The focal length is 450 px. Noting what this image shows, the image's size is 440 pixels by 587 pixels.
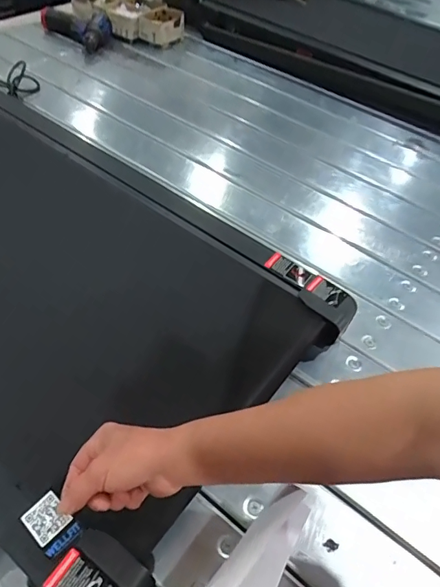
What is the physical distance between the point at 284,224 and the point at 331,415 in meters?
0.573

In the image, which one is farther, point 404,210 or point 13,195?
point 404,210

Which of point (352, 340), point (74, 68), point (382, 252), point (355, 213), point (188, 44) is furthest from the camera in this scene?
point (188, 44)

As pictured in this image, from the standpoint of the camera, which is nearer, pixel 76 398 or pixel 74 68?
pixel 76 398

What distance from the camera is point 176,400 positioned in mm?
708

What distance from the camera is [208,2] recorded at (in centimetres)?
142.5

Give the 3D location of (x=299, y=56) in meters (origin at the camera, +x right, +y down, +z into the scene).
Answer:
(0.220, -0.655, 1.249)

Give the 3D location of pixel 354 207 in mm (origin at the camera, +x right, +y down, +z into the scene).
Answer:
(270, -172, 909)

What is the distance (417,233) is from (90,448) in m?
0.721

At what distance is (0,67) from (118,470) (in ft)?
3.886

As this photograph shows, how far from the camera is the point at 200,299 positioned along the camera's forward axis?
0.661 meters

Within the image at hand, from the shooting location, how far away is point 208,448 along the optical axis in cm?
34.4

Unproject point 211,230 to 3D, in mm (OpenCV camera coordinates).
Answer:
(-14, -97, 691)

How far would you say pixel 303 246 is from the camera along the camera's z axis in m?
0.844

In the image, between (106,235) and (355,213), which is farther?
(355,213)

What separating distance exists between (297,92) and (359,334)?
0.811 m

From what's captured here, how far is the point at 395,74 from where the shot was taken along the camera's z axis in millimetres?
1180

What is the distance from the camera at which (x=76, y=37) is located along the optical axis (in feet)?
4.216

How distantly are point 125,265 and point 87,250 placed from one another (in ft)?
0.231

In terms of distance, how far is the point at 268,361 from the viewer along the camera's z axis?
0.645 m

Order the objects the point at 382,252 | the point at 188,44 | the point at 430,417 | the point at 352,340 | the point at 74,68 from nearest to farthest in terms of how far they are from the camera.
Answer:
1. the point at 430,417
2. the point at 352,340
3. the point at 382,252
4. the point at 74,68
5. the point at 188,44

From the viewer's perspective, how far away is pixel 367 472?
1.050 ft

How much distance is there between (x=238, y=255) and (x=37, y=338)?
1.170 ft
